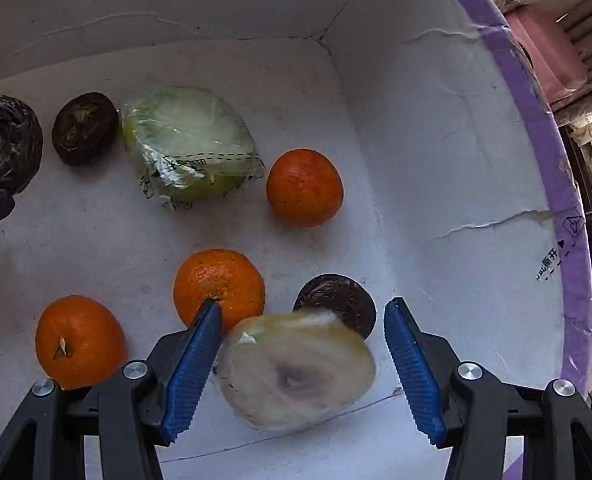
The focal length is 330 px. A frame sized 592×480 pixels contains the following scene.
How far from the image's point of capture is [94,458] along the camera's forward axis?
0.127 m

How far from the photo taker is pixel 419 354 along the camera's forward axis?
0.085 metres

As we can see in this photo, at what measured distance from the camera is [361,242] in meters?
0.187

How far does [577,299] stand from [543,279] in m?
0.018

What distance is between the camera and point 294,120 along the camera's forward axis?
0.611ft

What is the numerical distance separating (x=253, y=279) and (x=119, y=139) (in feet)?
0.347

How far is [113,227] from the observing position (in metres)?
0.151

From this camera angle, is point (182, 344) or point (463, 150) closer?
point (182, 344)

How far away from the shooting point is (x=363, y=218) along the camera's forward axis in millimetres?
190

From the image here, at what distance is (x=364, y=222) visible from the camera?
7.46 inches

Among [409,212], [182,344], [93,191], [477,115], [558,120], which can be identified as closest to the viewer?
[182,344]

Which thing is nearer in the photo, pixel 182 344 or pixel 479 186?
pixel 182 344

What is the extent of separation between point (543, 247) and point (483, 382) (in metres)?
0.071

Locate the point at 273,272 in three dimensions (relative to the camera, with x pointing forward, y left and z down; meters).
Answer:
(0.171, 0.011, 0.017)

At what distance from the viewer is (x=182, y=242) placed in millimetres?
160

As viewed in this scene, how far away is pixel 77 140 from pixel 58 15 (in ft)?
0.247

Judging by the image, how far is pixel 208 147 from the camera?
12.9 cm

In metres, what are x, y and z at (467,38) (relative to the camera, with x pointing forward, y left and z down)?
(0.111, -0.074, -0.087)

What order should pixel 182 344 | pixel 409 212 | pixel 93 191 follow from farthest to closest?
pixel 409 212, pixel 93 191, pixel 182 344

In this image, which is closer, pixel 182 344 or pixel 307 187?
pixel 182 344

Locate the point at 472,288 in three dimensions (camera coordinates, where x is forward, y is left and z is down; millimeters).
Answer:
(142, -84, 24)

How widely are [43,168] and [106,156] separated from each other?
0.040 metres

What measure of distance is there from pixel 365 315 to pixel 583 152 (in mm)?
1624
